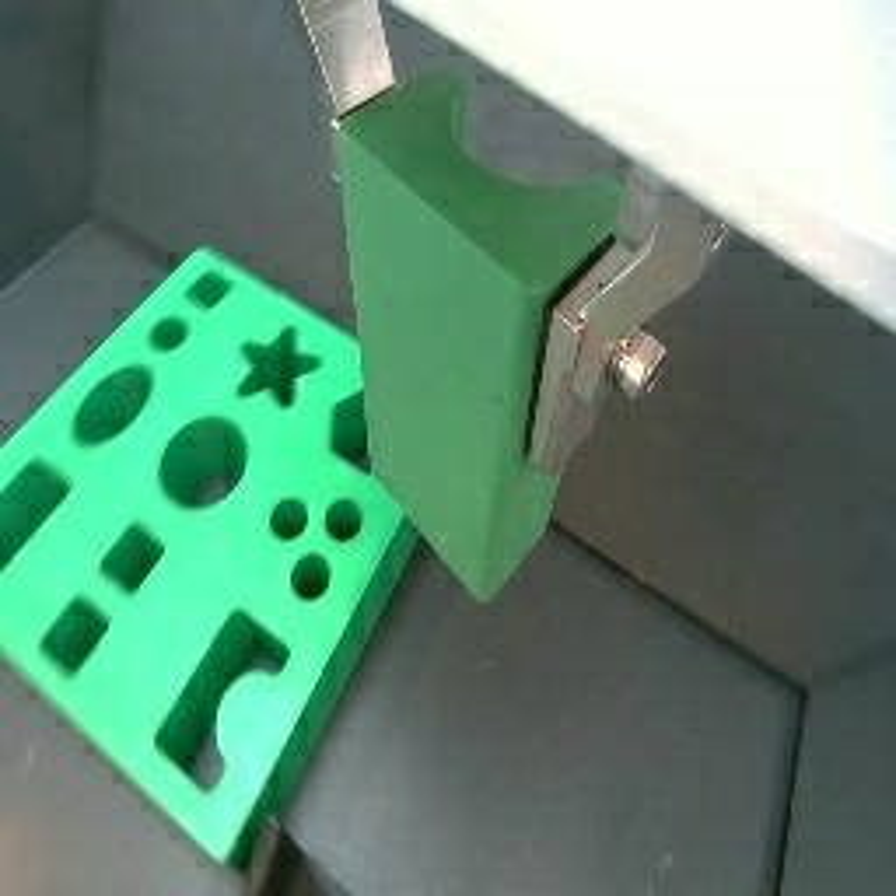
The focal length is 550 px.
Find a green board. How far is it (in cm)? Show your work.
Pixel: (201, 551)
Edges: (63, 390), (352, 666)
Apparent size = sqrt((352 - 63)^2 + (666 - 390)^2) = 400 px
Actual size: about 23.0 cm
Depth = focal length * actual size / apparent size = 550 * 23.0 / 400 = 31.6 cm
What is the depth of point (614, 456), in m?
0.352
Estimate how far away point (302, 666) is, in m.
0.278
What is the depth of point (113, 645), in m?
0.278
